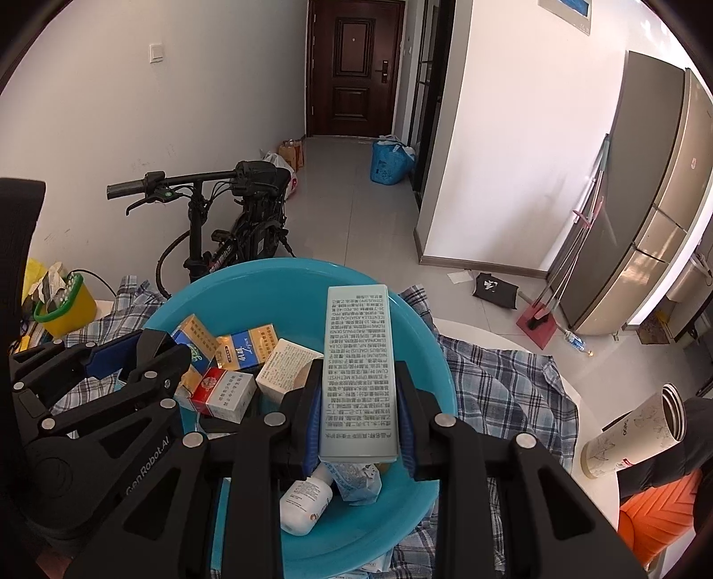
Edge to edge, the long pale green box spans 3 centimetres.
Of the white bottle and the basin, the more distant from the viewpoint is the basin.
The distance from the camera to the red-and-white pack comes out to 25 centimetres.
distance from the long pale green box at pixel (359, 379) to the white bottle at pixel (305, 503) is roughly 18 centimetres
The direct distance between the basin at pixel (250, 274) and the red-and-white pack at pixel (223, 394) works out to 15 centimetres.
